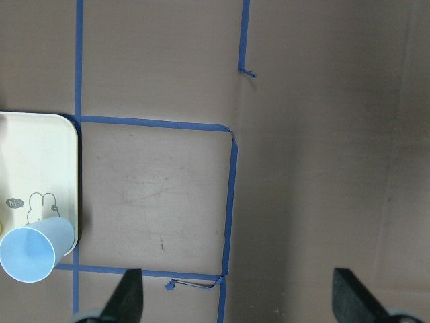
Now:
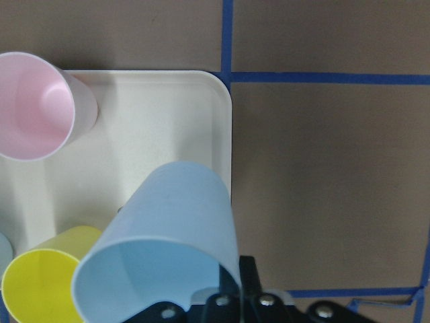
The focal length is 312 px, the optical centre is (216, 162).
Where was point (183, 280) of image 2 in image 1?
out of view
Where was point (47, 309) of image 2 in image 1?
out of view
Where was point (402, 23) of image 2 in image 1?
[193, 89]
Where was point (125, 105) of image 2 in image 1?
[12, 133]
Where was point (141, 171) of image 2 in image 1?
[22, 176]
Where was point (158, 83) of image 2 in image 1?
[34, 119]
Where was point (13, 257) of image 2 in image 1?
out of view
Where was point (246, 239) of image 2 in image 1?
[92, 228]
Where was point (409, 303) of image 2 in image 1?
[212, 286]
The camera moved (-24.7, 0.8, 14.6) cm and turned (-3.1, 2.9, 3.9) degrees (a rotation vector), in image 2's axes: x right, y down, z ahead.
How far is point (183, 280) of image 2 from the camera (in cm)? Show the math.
In image 1: out of view, so can't triangulate
Depth by eye ~ 18.2 cm
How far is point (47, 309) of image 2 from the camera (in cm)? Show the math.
In image 1: out of view, so can't triangulate
Depth by eye ~ 27.7 cm
